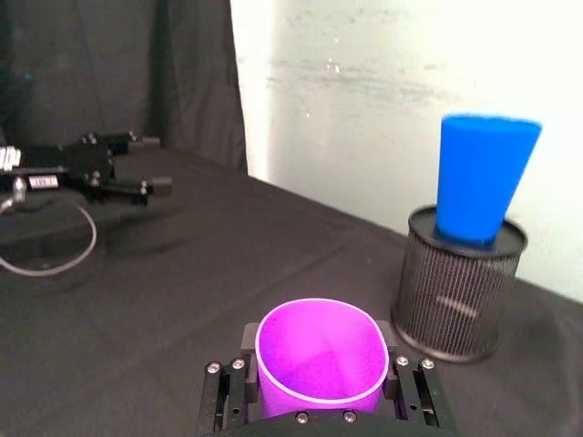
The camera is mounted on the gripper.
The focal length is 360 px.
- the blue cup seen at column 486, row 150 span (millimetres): 92
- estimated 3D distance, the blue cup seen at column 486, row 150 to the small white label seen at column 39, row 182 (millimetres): 367
